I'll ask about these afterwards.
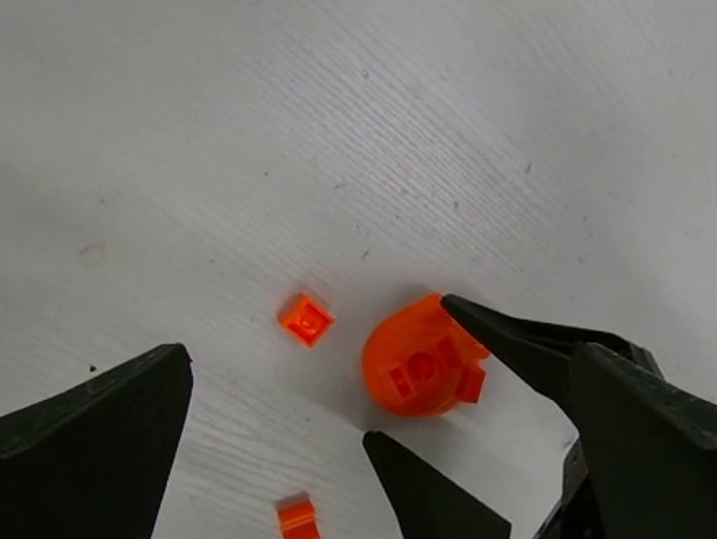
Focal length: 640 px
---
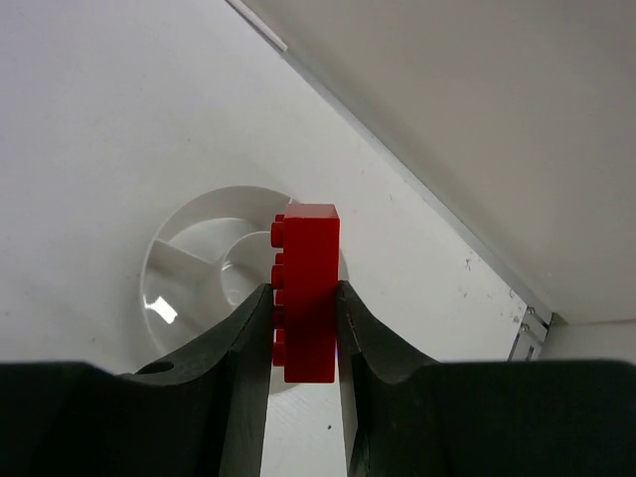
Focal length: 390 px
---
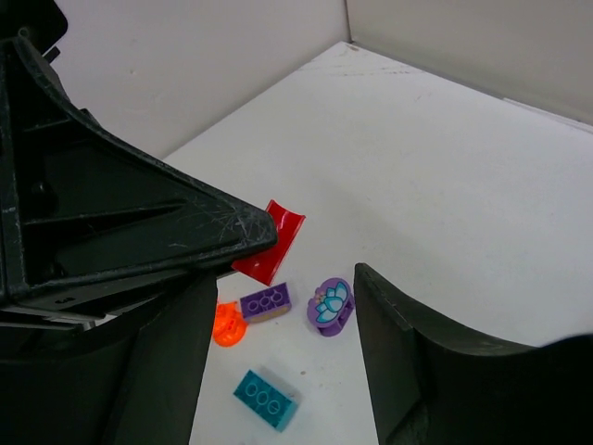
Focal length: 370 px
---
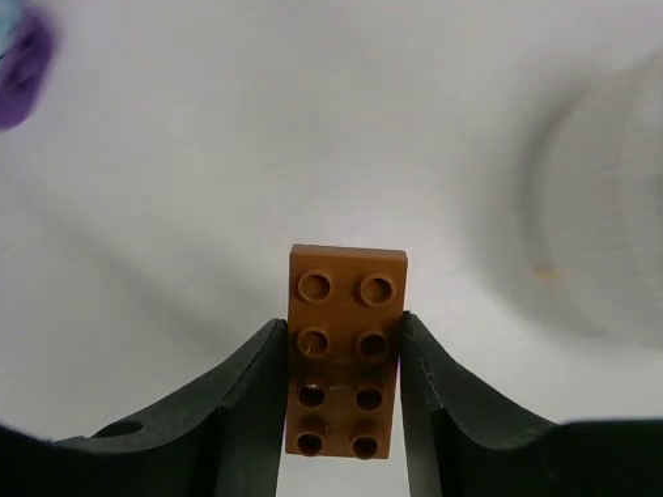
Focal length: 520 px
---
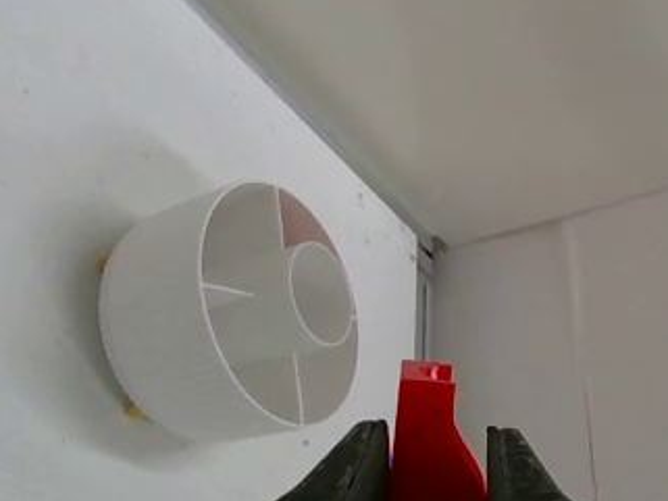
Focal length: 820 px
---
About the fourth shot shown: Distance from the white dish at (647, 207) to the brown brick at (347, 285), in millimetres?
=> The distance is about 145 millimeters.
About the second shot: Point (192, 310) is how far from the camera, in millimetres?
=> It's about 323 millimeters away.
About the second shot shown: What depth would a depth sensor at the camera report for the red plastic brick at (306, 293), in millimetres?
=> Its depth is about 138 millimeters.
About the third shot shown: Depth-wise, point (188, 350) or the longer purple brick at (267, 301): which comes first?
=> Point (188, 350), by the look of it.
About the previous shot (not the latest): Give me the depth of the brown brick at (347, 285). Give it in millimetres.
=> I'd say 135 millimeters.
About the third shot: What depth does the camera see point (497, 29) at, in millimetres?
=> About 544 millimeters.
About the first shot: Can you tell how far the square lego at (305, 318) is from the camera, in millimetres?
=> The camera is 262 millimeters from the square lego at (305, 318).
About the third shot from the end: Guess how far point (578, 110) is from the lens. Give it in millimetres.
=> Looks like 521 millimeters.
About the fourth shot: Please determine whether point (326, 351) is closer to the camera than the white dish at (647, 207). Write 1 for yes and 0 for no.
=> 1
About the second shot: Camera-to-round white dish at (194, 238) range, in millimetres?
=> That's 333 millimeters.
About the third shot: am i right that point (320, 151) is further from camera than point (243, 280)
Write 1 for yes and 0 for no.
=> 1
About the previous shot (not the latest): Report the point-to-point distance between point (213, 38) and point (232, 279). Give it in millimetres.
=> Around 121 millimeters.
